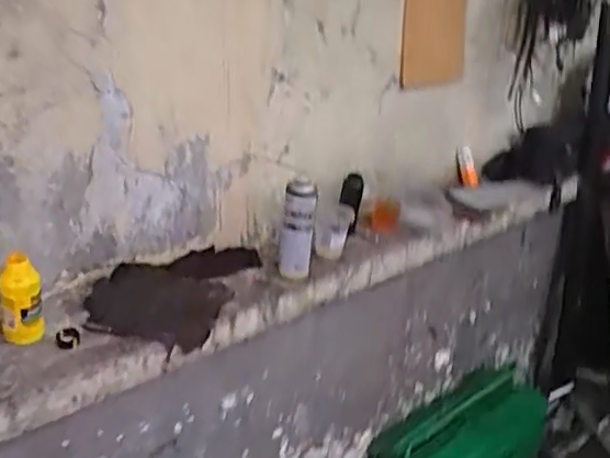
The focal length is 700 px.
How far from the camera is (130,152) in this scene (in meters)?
1.329

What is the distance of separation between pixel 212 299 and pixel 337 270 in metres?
0.347

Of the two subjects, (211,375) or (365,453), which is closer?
(211,375)

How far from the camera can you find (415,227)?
1705mm

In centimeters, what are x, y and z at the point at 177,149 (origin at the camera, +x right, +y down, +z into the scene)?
(-25.3, -15.6, 138.3)

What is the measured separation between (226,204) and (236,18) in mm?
384

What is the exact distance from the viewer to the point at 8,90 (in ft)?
3.778

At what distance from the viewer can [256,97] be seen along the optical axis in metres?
1.503

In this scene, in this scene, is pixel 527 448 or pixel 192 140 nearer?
pixel 192 140

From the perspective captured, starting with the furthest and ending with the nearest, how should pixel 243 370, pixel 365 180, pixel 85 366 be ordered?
pixel 365 180 > pixel 243 370 > pixel 85 366

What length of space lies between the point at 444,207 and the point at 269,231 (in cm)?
51.8

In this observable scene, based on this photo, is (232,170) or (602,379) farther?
(602,379)

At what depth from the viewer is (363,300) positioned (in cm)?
180.1

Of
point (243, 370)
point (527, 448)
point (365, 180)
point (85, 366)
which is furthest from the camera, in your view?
point (527, 448)

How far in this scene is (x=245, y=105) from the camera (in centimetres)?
149.3

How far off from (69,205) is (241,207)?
0.368m

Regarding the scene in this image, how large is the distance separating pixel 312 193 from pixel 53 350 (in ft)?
1.830

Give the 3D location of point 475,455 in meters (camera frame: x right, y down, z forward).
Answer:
(0.473, 0.626, 1.948)

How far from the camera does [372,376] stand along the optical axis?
194.9cm

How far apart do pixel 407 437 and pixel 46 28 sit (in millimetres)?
1305

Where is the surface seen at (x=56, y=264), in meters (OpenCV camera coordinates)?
(-0.464, 0.066, 1.304)

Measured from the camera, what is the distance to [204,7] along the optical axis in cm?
138.3

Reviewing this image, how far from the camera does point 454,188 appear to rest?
6.367 ft
